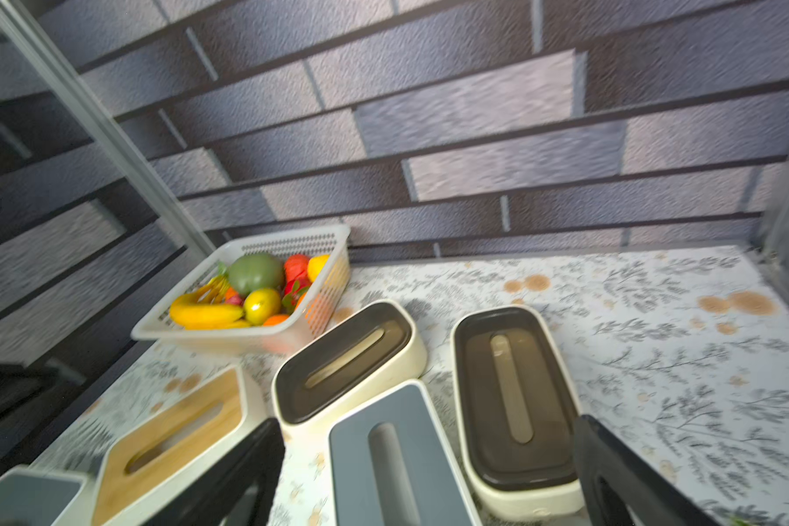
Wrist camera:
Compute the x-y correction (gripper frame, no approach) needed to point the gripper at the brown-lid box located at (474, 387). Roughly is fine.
Right by 0.05 metres, down by 0.17 metres.
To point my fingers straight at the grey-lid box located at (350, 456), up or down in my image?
Down.
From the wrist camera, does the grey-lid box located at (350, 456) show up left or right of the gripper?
Left.
